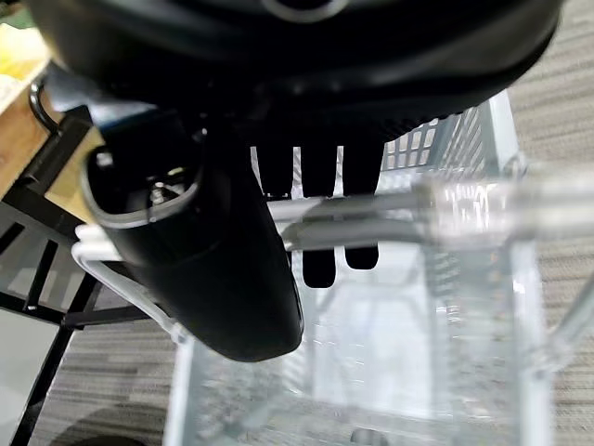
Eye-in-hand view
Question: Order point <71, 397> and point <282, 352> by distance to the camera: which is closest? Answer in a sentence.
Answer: Of point <282, 352> and point <71, 397>, the one nearer the lens is point <282, 352>.

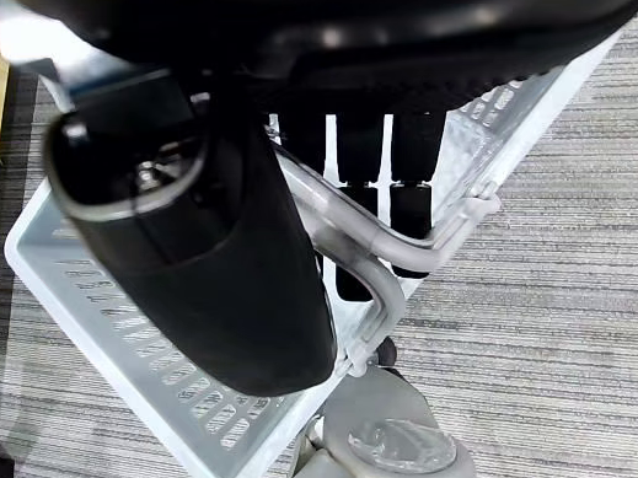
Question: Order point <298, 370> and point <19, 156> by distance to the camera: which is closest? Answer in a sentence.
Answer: Of point <19, 156> and point <298, 370>, the one nearer the lens is point <298, 370>.

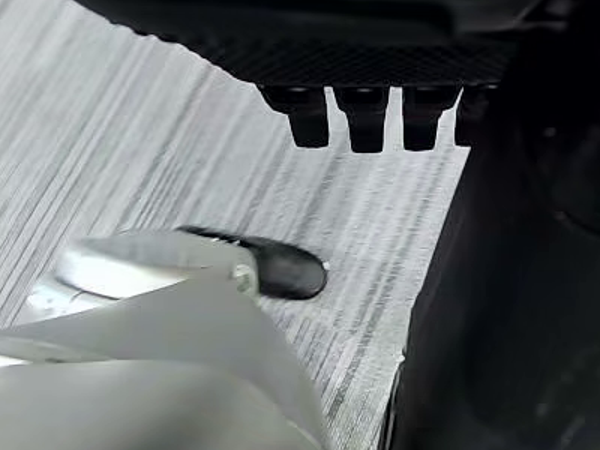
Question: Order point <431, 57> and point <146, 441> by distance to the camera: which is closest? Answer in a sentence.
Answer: Of point <146, 441> and point <431, 57>, the one nearer the lens is point <431, 57>.

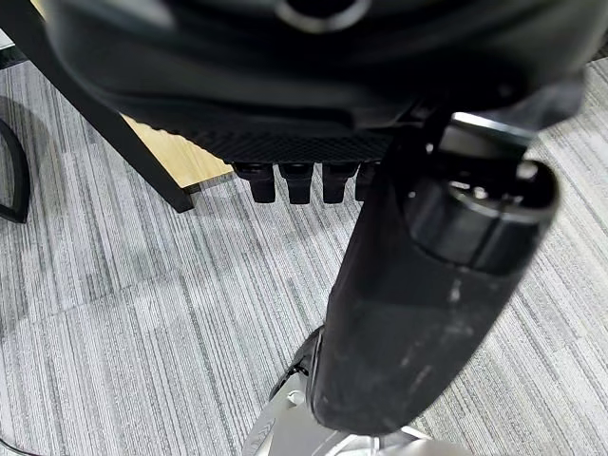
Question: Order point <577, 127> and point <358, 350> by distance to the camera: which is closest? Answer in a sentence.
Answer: Of point <358, 350> and point <577, 127>, the one nearer the lens is point <358, 350>.

